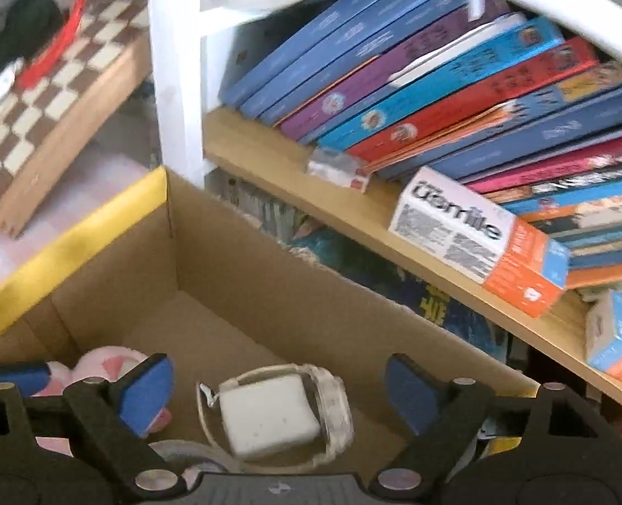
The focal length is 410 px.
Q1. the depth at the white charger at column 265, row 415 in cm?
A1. 22.3 centimeters

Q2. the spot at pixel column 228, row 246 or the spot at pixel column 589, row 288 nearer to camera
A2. the spot at pixel column 228, row 246

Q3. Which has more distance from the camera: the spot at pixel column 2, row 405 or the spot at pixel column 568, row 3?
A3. the spot at pixel column 568, row 3

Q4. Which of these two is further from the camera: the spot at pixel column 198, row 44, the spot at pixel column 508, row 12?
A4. the spot at pixel column 198, row 44

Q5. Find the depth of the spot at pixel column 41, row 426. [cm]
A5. 6.8 centimeters

